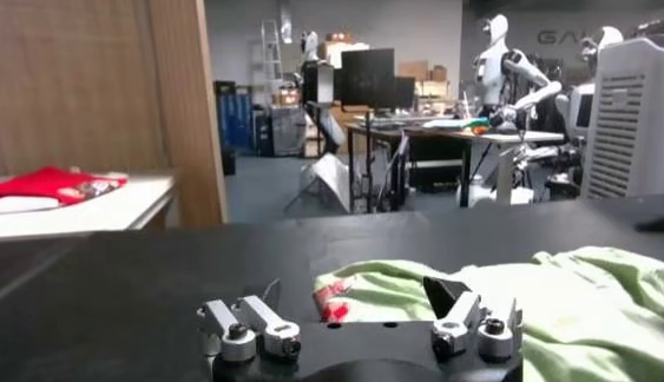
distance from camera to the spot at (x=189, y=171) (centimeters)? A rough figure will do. Depth: 119 centimeters.
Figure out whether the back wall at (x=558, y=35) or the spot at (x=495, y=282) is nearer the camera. The spot at (x=495, y=282) is closer.
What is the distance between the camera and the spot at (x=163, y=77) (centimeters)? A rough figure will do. Somewhere near 126 centimeters.
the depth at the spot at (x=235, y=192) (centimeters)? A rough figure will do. I'd estimate 421 centimeters.
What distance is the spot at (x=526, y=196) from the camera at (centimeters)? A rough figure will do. Maybe 277 centimeters.
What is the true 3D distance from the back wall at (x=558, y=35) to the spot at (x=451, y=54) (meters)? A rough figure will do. About 2.06 meters.
